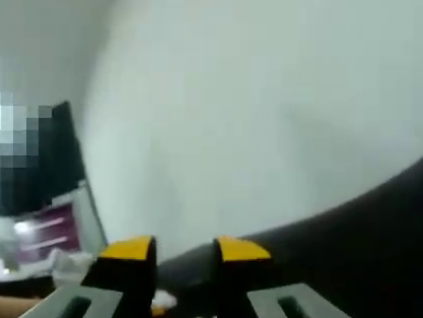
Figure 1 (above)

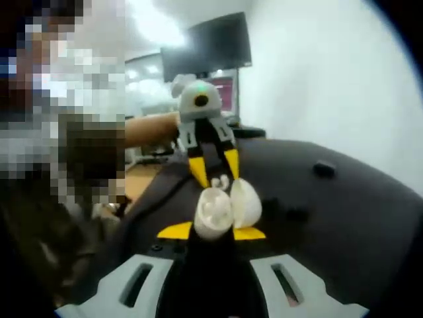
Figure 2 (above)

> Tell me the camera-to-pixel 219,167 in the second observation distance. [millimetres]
~288 millimetres.
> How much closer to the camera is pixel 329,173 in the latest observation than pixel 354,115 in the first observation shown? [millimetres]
165 millimetres.
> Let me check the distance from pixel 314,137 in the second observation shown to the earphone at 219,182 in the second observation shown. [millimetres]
~733 millimetres.
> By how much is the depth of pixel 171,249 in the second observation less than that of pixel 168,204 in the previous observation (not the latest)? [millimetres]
928 millimetres.
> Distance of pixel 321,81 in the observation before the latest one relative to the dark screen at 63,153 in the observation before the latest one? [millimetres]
~850 millimetres.
